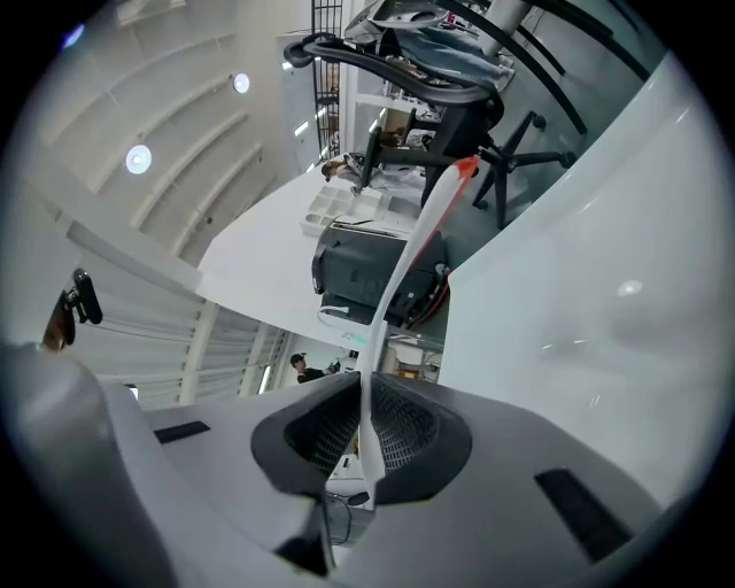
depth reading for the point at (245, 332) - 292 centimetres
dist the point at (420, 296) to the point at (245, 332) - 331 centimetres
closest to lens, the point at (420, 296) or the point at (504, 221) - The point at (504, 221)
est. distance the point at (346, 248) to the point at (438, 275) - 69 centimetres
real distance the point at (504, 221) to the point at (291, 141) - 721 centimetres
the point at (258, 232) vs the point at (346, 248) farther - The point at (258, 232)
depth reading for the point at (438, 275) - 119 centimetres
